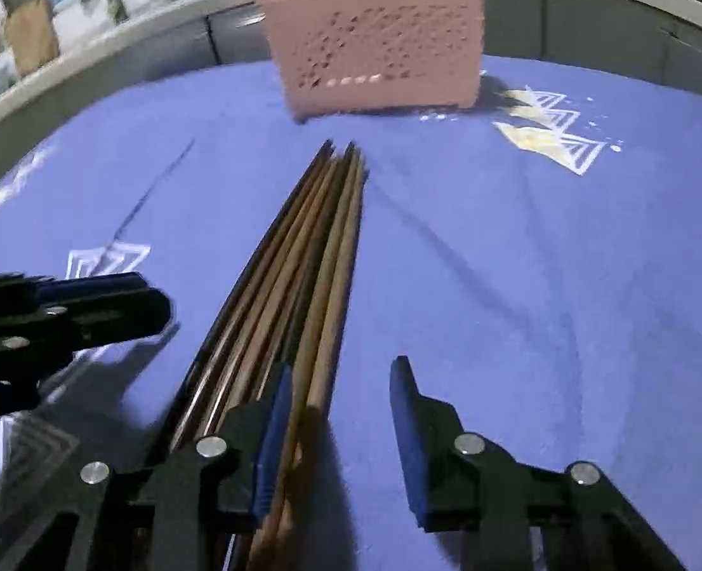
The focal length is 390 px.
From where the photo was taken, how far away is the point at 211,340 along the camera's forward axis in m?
0.17

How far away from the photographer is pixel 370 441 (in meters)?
0.13

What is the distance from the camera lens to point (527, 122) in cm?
25.3

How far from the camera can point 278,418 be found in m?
0.10

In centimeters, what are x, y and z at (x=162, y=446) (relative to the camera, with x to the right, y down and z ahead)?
(-7.6, 6.6, 13.6)

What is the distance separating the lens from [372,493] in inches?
4.80

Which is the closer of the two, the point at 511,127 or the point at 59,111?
the point at 511,127

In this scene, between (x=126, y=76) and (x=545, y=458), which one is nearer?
(x=545, y=458)

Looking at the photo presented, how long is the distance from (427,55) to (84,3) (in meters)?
1.28

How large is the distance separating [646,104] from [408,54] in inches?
9.95

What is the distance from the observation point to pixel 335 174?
22.7cm

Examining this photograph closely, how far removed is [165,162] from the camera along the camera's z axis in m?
0.29

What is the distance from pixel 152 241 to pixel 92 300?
116 millimetres

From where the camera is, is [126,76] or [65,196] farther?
[126,76]

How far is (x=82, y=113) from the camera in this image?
504 mm

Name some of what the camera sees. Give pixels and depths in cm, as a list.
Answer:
- pink basket (374,40): 23.9 cm

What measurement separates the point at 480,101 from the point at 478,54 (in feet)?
0.15

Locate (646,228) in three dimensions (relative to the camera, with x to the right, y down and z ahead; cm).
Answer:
(16.7, -3.1, 17.2)
